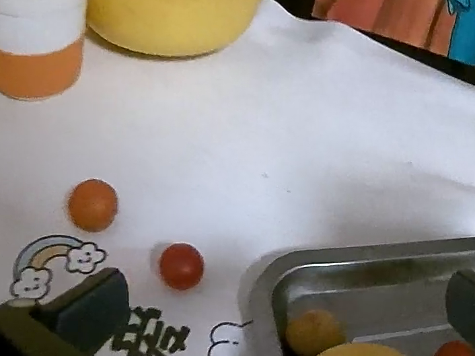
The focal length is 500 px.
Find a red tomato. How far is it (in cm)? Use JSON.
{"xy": [179, 264], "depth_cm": 24.9}
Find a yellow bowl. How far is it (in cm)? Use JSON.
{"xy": [142, 9], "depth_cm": 37.0}
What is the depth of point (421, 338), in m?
0.260
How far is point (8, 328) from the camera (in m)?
0.081
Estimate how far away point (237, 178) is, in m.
0.340
